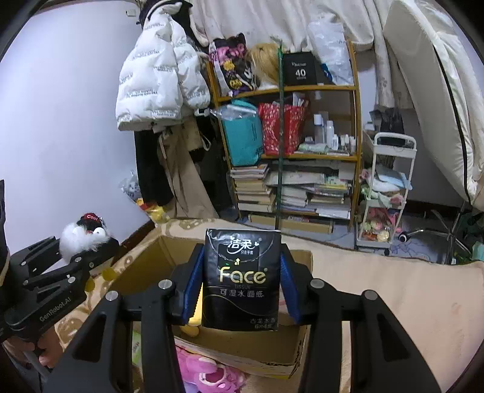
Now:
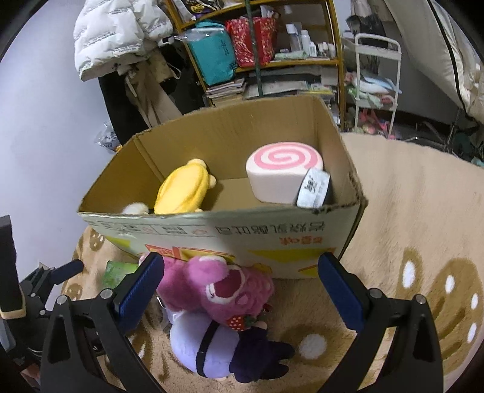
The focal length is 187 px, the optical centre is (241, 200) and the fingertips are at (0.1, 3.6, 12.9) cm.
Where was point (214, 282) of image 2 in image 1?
[205, 373]
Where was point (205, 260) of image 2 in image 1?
[203, 361]
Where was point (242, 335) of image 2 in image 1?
out of view
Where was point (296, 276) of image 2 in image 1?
[263, 376]
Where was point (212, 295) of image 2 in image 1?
[203, 378]
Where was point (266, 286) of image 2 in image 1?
[239, 380]
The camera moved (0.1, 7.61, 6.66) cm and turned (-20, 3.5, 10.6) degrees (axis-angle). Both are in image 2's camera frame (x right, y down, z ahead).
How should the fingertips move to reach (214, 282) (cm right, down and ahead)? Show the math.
Same point in image 1: (205, 373)
Lens distortion: too large to triangulate
Depth ≈ 12.0 cm
Right of the camera ≈ -1.9 cm
Down from the camera ≈ 5.7 cm
From the fingertips = (right, down, depth) − fingertips = (-1.9, 5.7, 12.0) − (0.1, 3.6, 12.9) = (-2.0, 2.1, -0.9) cm
Between the fingers? maybe
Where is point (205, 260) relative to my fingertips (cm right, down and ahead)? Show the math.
Same point in image 1: (203, 361)
Lens distortion: too large to triangulate
Depth ≈ 12.3 cm
Right of the camera ≈ -2.5 cm
Down from the camera ≈ 4.1 cm
From the fingertips = (right, down, depth) − fingertips = (-2.5, 4.1, 12.3) − (0.1, 3.6, 12.9) = (-2.6, 0.5, -0.6) cm
Between the fingers? maybe
